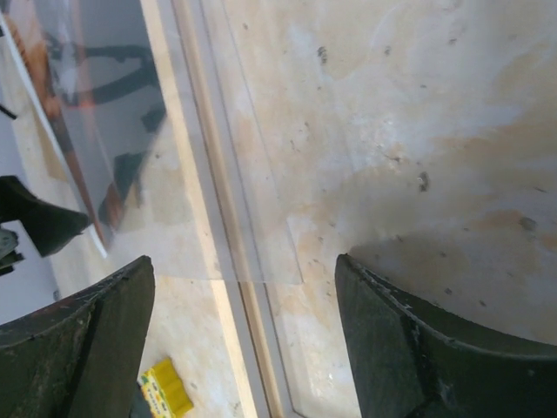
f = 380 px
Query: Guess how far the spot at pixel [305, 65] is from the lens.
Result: 141 mm
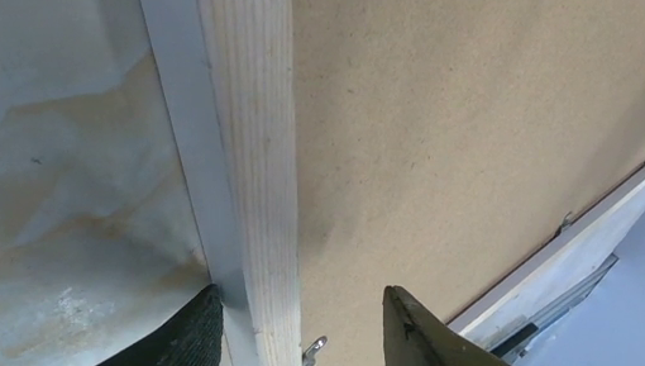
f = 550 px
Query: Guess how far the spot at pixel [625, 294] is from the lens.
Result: 732 mm
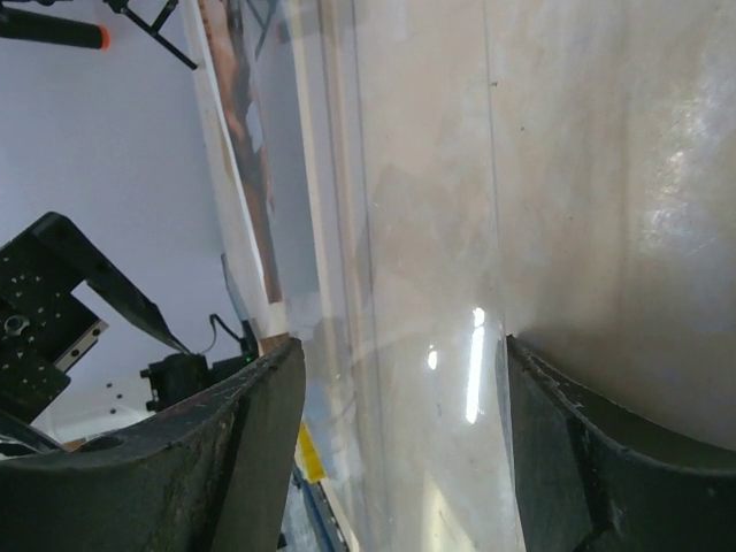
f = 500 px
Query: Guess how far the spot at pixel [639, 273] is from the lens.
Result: 97 mm
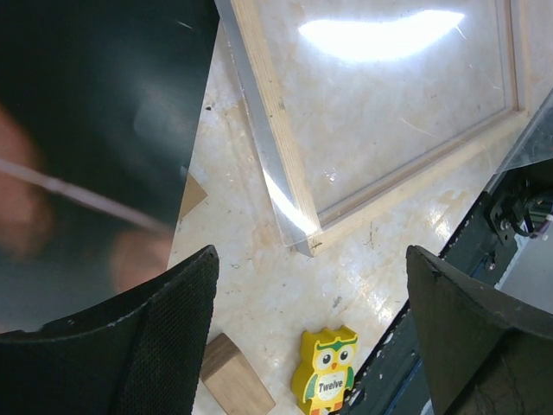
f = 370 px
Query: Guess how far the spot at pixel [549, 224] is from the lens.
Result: 492 mm
